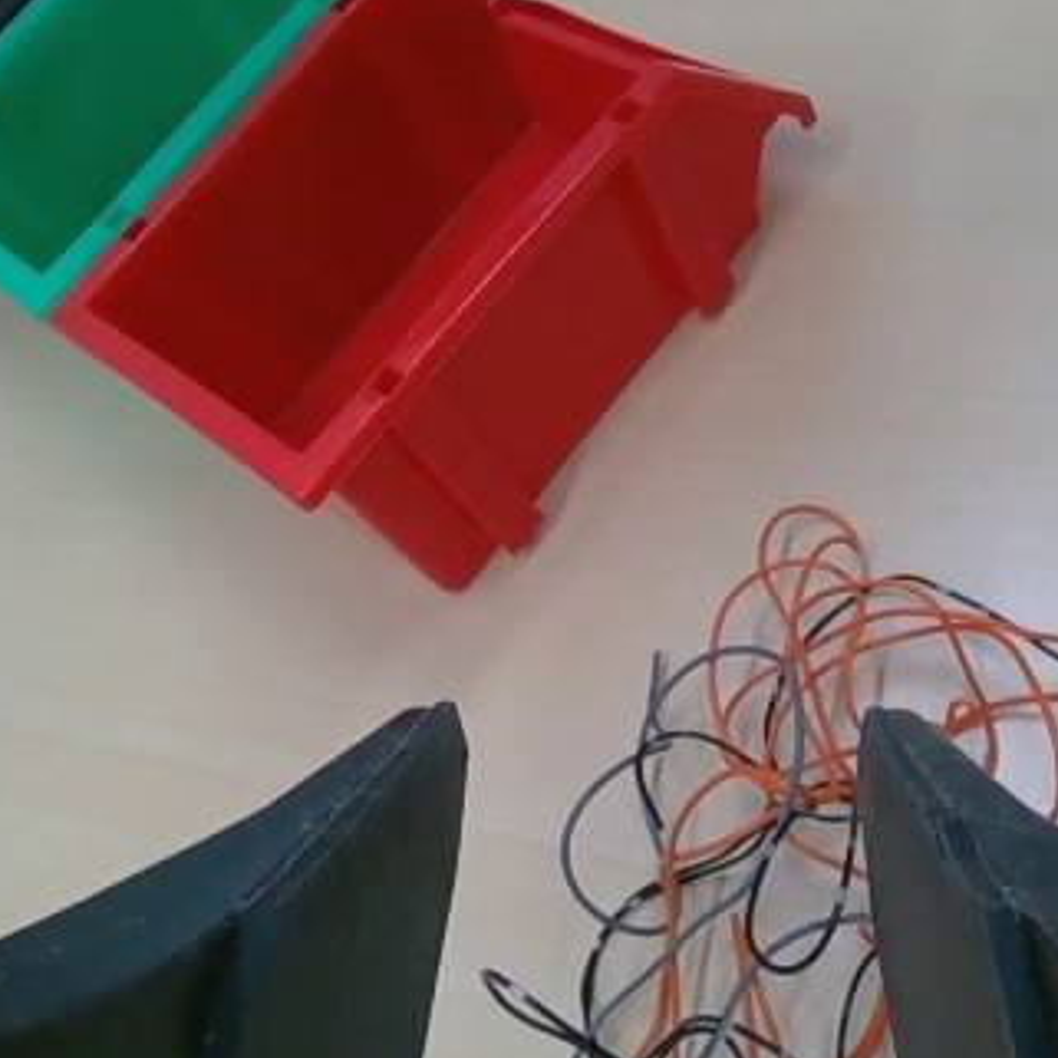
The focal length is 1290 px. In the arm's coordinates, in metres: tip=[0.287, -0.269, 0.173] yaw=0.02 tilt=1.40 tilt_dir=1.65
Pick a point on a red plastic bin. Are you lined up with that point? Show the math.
Red plastic bin: pixel (423, 258)
Going straight down, the gripper lands at: (917, 991)
Gap right in the image ≈ -0.141 m
Gap up in the image ≈ 0.243 m
Image right, in the arm's axes = (cos(yaw), sin(yaw)) = (cos(0.02), sin(0.02)) = (1.000, 0.020)
Image up, in the arm's axes = (-sin(yaw), cos(yaw)) = (-0.020, 1.000)
Move = gap right × image right + gap up × image up = -0.141 × (1.000, 0.020) + 0.243 × (-0.020, 1.000) = (-0.146, 0.240) m
Target = tip + move = (0.287, -0.269) + (-0.146, 0.240) = (0.141, -0.029) m
Length of the move = √((-0.146)² + 0.240²) = 0.281 m
Lined up (within 0.02 m)? 0.281 ≥ 0.02, so no
